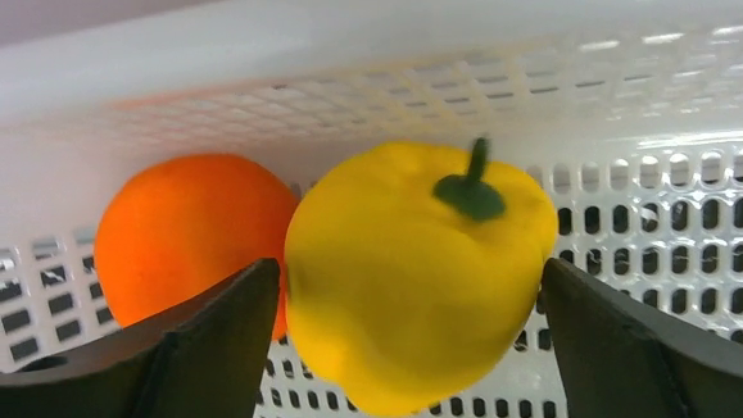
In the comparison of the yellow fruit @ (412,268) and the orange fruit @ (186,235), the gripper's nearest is the yellow fruit.
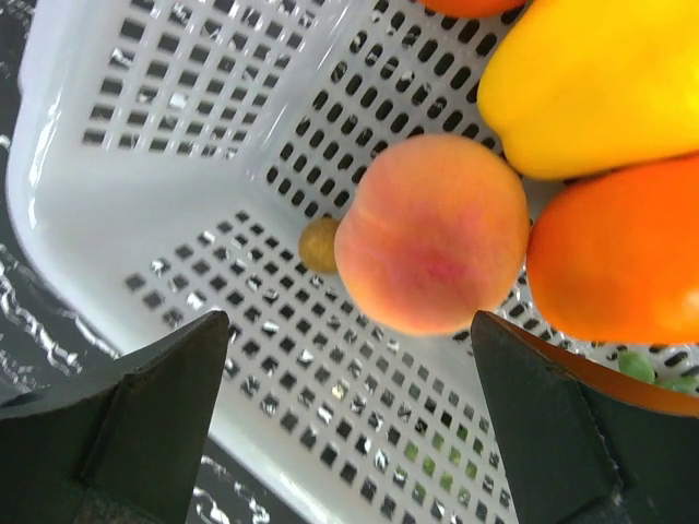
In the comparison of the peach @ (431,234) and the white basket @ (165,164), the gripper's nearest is the peach.
